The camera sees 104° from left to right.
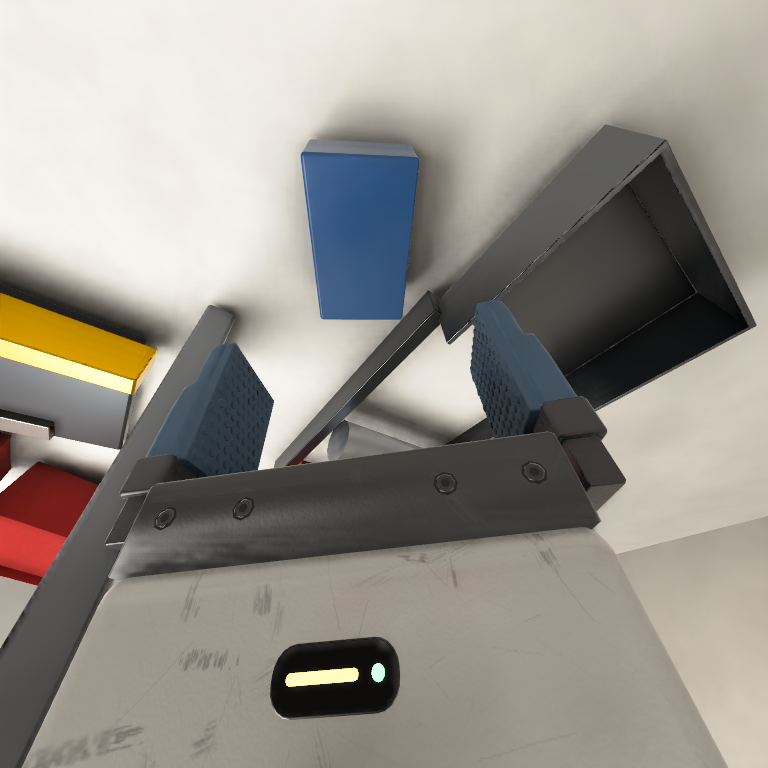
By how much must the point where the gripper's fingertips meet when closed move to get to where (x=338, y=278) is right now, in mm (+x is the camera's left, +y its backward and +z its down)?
(18, -48, -52)

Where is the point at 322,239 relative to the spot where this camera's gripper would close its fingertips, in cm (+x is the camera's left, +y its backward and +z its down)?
(2.4, -3.1, -6.7)

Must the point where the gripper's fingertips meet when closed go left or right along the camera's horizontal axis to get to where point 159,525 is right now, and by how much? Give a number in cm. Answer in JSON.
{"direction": "left", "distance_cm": 3.9}

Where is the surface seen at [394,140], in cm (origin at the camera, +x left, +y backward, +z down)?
(-0.6, -16.1, -13.0)

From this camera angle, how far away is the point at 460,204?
18.5 centimetres

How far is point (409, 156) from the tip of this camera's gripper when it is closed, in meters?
0.097

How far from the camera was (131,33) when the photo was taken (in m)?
0.129

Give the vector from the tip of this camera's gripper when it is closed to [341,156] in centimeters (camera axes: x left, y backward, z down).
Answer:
(1.0, -0.6, -9.2)

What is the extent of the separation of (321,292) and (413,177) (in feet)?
0.259

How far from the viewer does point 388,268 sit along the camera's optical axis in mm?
176

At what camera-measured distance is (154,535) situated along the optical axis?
2.49 inches

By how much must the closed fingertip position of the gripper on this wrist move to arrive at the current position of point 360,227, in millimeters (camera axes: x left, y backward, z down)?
(3, -28, -71)

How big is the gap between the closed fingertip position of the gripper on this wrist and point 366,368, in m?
0.135

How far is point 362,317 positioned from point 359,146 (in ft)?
0.294

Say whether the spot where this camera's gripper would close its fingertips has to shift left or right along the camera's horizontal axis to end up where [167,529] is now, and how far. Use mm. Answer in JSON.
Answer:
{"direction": "left", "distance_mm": 37}

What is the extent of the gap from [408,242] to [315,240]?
0.166ft

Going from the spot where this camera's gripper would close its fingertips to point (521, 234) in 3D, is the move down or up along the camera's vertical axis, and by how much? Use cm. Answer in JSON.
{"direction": "up", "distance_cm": 7.5}

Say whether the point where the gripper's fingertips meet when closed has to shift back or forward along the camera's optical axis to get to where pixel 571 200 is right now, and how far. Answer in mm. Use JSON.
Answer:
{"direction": "forward", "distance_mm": 22}

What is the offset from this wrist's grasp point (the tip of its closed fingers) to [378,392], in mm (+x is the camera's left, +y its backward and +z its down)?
(-4, -179, 20)

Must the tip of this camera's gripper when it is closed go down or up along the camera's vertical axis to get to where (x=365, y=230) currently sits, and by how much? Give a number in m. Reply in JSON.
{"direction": "up", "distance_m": 0.070}
